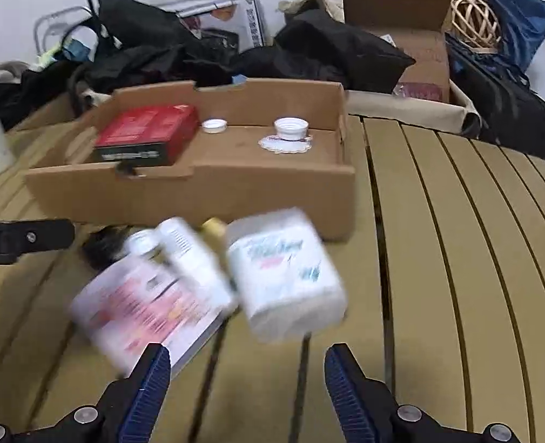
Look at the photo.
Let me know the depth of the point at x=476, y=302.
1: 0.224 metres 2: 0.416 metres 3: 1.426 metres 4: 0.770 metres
1
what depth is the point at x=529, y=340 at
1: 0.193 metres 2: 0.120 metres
1
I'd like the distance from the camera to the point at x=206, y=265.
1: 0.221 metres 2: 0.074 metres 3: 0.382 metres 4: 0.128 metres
1
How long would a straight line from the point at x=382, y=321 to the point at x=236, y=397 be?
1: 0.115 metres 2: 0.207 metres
1
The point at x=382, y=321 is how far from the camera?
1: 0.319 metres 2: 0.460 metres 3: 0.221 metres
3
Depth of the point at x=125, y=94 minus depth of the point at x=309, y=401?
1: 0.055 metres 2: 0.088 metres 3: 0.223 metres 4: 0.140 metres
3
